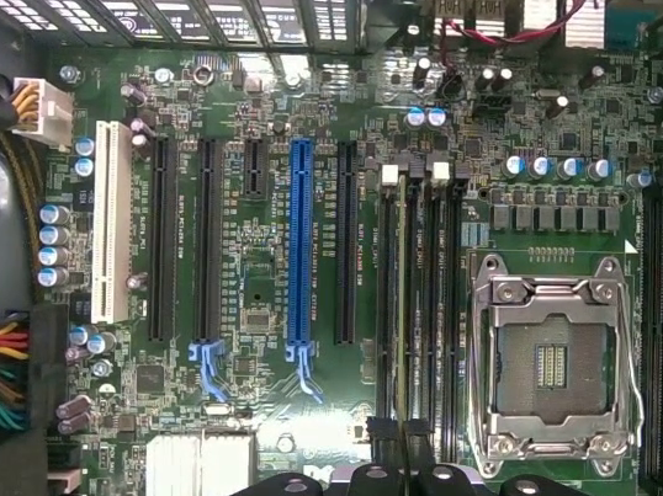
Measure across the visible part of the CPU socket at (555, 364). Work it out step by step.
True size ~ 8.3 cm
Endpoints: (555, 277), (555, 458)
Size in pixels = 458 - 277 = 181 px
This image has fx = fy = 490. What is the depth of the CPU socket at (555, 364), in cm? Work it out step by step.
Distance = focal length * true size / size in pixels = 490 * 8.3 / 181 = 22.5 cm
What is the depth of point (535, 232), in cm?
22.4
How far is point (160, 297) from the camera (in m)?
0.21
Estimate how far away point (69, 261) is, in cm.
21.4
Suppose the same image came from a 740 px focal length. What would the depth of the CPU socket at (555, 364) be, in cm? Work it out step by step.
Distance = focal length * true size / size in pixels = 740 * 8.3 / 181 = 33.9 cm
